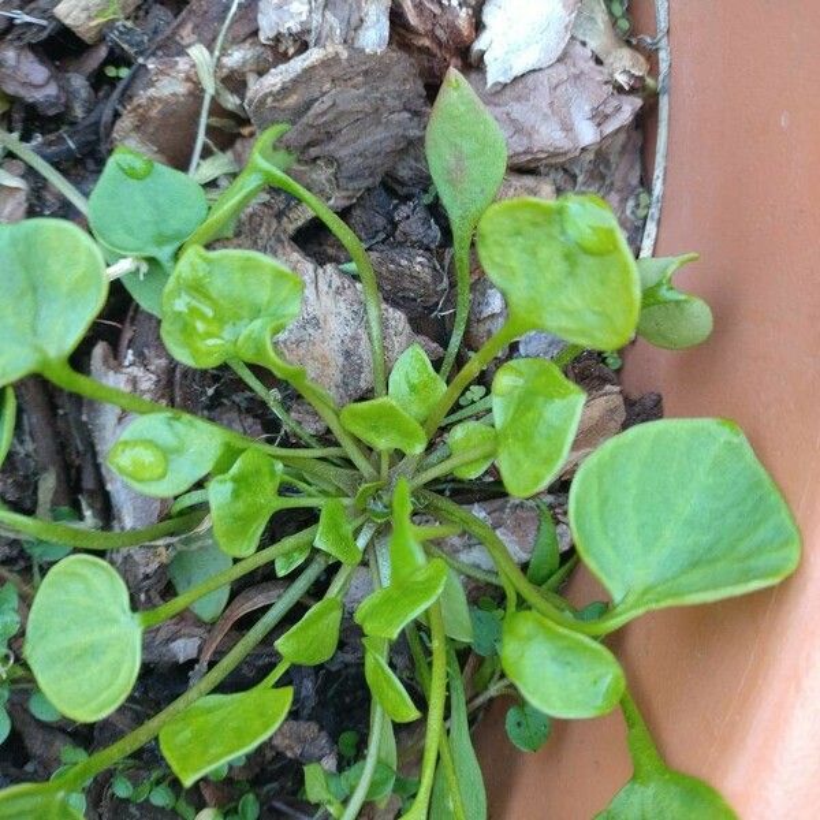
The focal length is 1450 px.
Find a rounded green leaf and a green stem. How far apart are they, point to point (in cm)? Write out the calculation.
Rounded green leaf: at (681, 517), depth ~ 16.2 cm
Green stem: at (197, 688), depth ~ 18.1 cm
Gap across the image ~ 6.1 cm
Depth gap = 18.1 - 16.2 = 1.9 cm
Distance = sqrt(gap across the image**2 + depth gap**2) = sqrt(6.1**2 + 1.9**2) = 6.4 cm
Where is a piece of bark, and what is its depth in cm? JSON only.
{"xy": [342, 115], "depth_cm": 19.9}
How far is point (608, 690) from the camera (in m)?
0.157
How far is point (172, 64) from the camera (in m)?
0.200
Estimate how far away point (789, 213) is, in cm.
16.8
